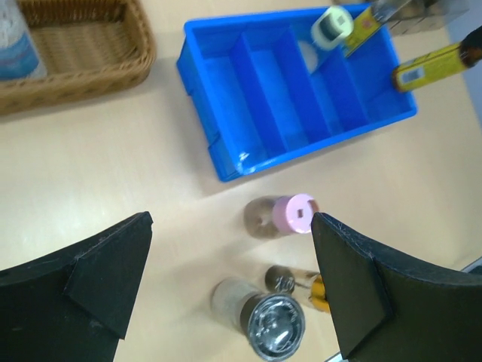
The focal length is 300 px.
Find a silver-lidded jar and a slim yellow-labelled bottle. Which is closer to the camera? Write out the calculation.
Silver-lidded jar: pixel (269, 320), depth ≈ 28.1 cm
Slim yellow-labelled bottle: pixel (439, 64), depth ≈ 38.9 cm
Compare the depths: 28.1 < 38.9
Closer: silver-lidded jar
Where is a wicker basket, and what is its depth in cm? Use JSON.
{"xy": [96, 45], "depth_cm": 37.8}
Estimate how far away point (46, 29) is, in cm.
36.0
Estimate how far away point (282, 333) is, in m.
0.283
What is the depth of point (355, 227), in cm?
50.0
